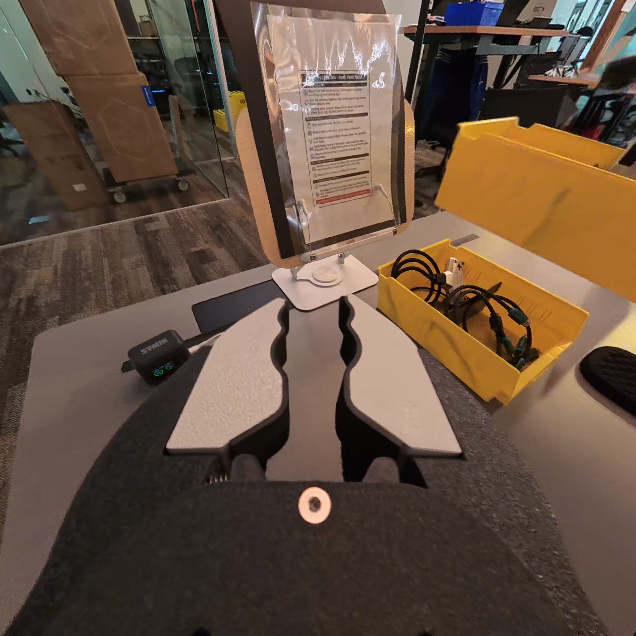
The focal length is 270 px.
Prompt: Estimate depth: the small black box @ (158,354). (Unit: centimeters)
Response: 41.1 centimeters

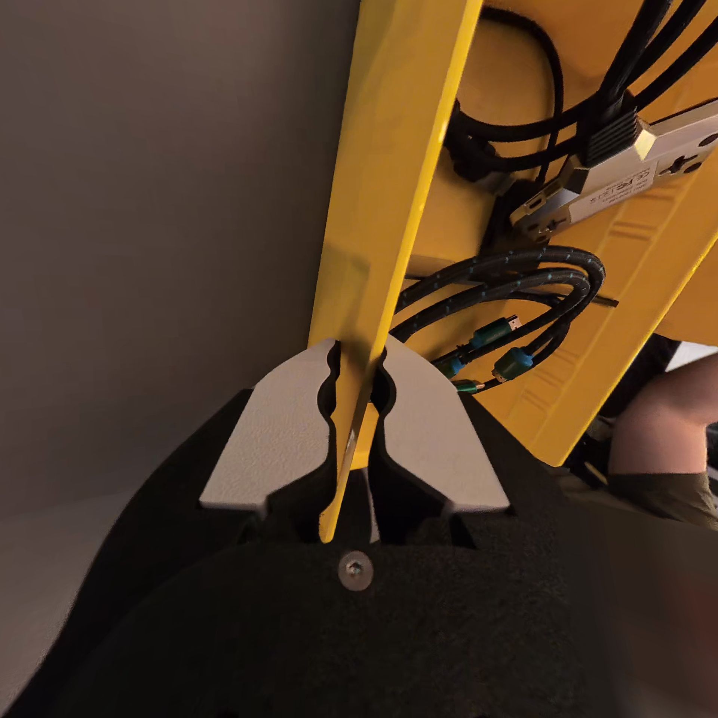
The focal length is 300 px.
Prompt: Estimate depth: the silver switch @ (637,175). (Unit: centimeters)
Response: 15.9 centimeters

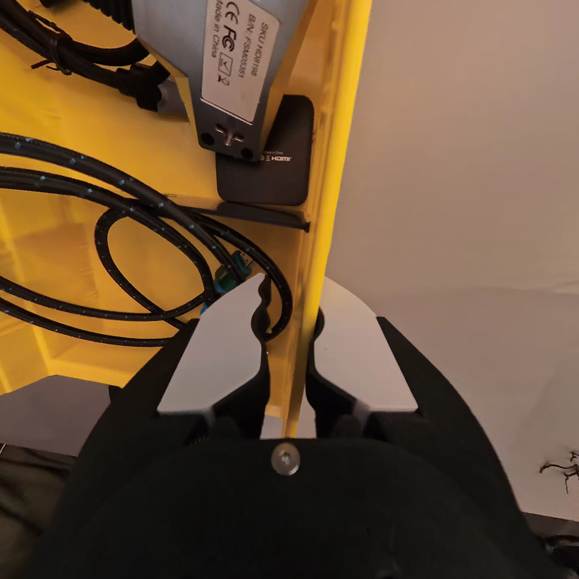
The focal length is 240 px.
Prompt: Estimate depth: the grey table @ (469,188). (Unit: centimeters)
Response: 16.0 centimeters

